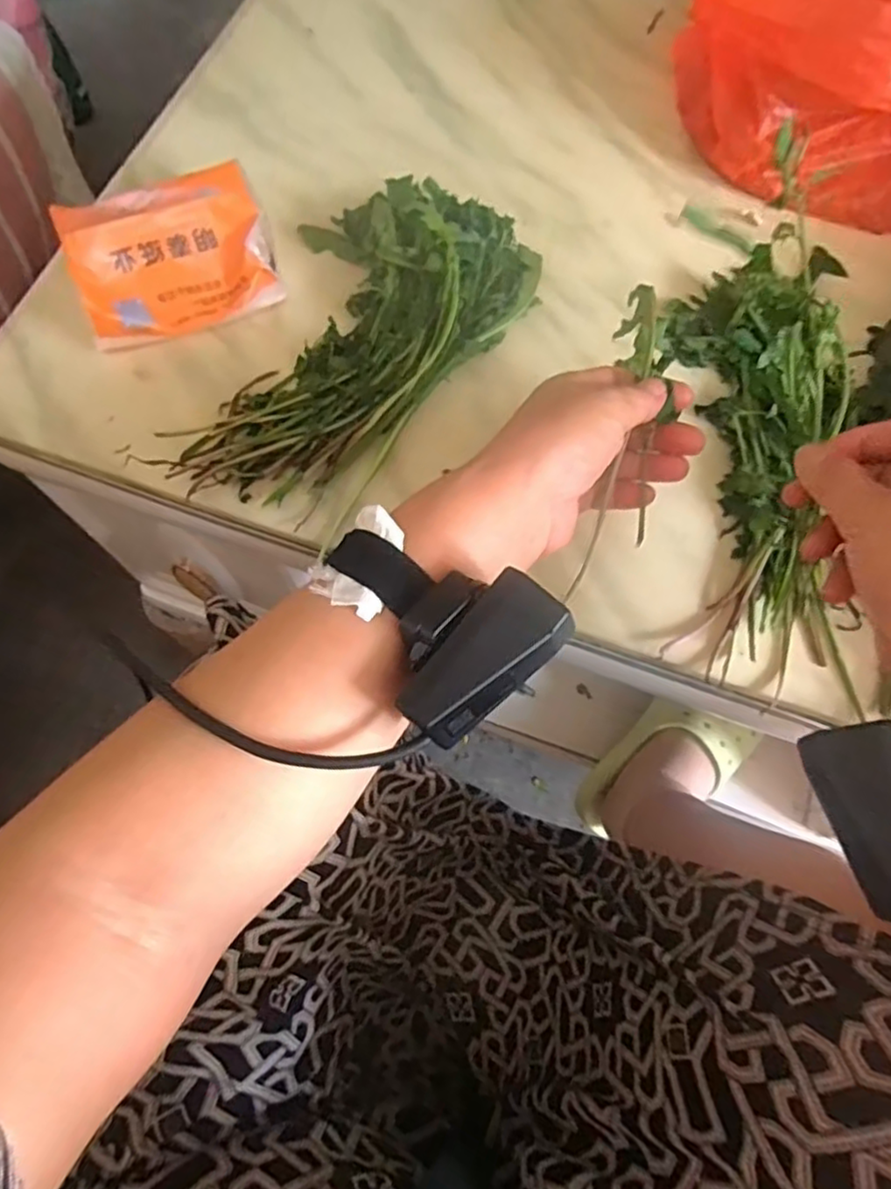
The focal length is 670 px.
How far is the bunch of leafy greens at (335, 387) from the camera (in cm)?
43.5
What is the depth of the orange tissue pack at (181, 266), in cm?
44.4
